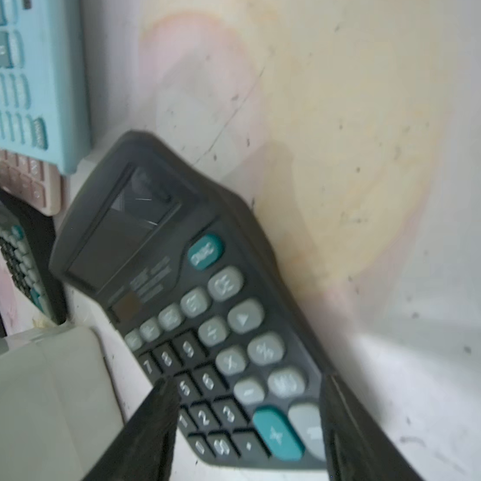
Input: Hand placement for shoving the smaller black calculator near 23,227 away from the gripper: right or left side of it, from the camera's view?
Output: right
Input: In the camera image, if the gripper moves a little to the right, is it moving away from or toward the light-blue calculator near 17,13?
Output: away from
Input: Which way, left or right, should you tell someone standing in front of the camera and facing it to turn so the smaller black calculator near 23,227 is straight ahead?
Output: right
